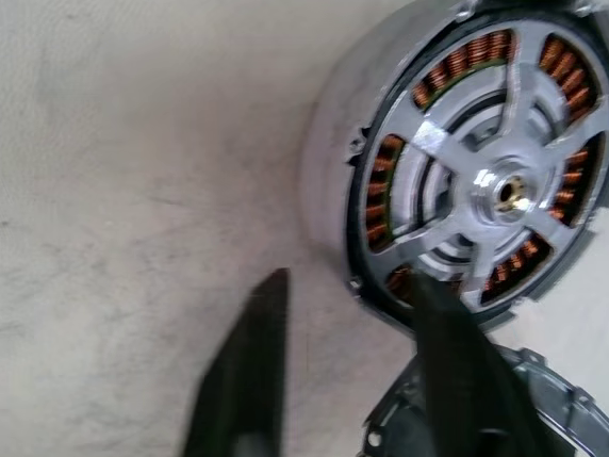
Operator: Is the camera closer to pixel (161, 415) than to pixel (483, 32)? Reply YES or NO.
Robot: NO
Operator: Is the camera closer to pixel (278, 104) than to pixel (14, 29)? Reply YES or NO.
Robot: NO
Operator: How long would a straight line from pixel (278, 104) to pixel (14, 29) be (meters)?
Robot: 0.056
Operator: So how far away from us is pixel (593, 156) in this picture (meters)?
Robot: 0.117
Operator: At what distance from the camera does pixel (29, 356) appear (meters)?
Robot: 0.106
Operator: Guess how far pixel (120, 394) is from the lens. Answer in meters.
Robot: 0.121
